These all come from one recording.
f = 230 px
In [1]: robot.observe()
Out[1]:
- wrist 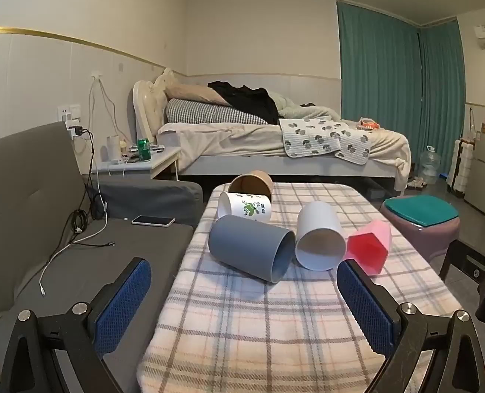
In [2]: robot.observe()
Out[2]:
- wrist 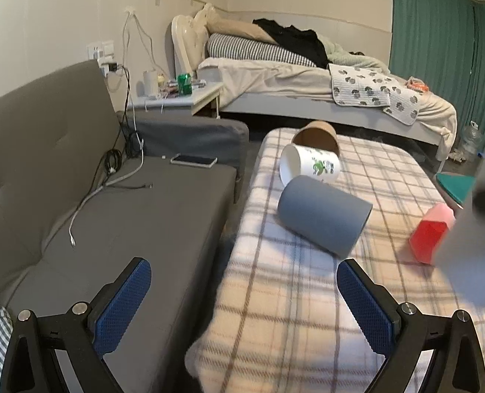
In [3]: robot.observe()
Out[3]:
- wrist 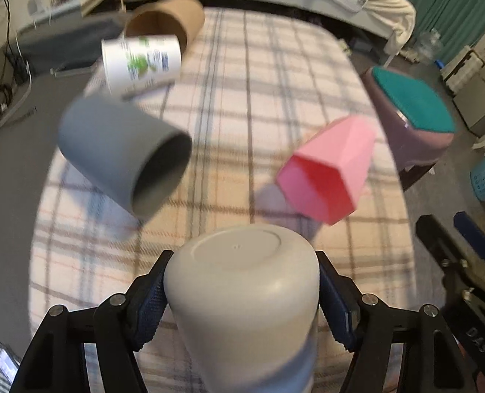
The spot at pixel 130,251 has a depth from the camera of 16.3 cm.
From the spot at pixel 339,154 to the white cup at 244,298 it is 11.9 cm.
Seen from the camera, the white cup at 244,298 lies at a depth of 7.0 cm.
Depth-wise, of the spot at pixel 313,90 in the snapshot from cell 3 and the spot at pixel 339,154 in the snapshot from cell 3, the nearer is the spot at pixel 339,154 in the snapshot from cell 3.
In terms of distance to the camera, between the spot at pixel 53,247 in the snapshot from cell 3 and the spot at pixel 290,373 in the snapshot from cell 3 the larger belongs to the spot at pixel 53,247 in the snapshot from cell 3.
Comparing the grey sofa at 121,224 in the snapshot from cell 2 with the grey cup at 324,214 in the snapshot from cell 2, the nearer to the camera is the grey cup.
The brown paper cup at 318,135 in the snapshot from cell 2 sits 36.9 cm from the camera.
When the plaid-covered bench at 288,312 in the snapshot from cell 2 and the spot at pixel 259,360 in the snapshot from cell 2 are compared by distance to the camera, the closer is the spot at pixel 259,360 in the snapshot from cell 2.
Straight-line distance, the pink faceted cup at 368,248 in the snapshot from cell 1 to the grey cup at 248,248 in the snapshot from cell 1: 16.0 cm.
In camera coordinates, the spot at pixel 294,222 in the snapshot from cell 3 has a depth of 19.2 cm.
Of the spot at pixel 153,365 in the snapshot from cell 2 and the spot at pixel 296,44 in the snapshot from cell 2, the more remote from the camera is the spot at pixel 296,44 in the snapshot from cell 2.
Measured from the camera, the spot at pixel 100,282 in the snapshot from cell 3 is 14.8 cm away.
